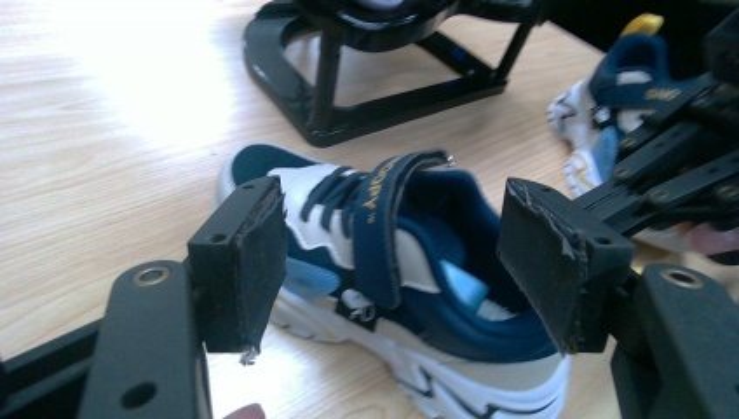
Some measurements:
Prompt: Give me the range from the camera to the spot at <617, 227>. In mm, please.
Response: Approximately 167 millimetres.

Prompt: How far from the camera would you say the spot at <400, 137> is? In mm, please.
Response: Approximately 341 millimetres.

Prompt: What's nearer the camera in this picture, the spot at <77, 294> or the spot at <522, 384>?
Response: The spot at <522, 384>.

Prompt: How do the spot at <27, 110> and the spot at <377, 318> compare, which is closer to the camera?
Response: The spot at <377, 318>.

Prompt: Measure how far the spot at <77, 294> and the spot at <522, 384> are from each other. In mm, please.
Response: Approximately 223 millimetres.

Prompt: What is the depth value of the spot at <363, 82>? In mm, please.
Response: Approximately 387 millimetres.

